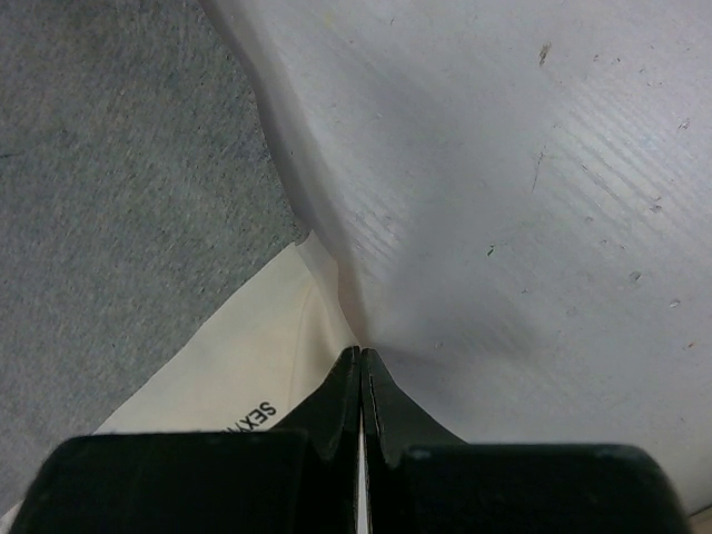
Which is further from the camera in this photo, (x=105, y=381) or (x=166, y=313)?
(x=105, y=381)

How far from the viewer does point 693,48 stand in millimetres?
102

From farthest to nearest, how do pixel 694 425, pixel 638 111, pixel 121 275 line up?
pixel 121 275, pixel 694 425, pixel 638 111

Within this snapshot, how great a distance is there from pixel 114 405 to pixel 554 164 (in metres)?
0.207

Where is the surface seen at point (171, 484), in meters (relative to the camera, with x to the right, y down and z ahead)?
(-0.014, 0.015, 0.031)

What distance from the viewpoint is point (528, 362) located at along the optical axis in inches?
5.56

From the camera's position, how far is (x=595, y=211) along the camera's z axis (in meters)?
0.120

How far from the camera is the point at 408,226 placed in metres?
0.135

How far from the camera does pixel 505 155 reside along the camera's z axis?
12.1 centimetres

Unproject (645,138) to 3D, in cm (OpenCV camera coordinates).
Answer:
(7.2, -3.5, 11.1)

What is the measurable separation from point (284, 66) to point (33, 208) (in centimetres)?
11.8

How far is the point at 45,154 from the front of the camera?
0.158 meters

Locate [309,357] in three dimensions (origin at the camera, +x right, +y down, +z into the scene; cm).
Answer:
(-2.0, 3.1, 16.1)

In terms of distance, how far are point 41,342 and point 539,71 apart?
0.739 feet

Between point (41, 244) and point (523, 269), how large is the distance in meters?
0.183

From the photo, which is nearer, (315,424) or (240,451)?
(240,451)

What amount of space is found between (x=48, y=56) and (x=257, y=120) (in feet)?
0.255

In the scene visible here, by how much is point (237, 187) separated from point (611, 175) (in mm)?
111

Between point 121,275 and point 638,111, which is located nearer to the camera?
point 638,111

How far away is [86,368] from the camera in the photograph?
0.195m

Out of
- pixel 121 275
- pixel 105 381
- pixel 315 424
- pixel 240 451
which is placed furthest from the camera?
pixel 105 381

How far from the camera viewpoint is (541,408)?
14.6 cm

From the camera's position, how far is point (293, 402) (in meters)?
0.172
